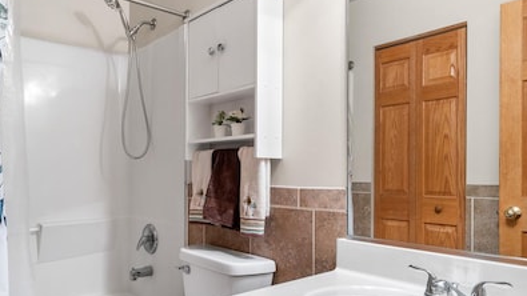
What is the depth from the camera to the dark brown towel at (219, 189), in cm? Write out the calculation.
Opposite edges: (222, 148), (221, 227)
Real size across the line of sight ≈ 33.0 cm
Size in the image = √((222 - 221)² + (227 - 148)²) = 79 px
Focal length ≈ 380 px
Distance = focal length × real size / size in the image = 380 × 33.0 / 79 = 158.7 cm
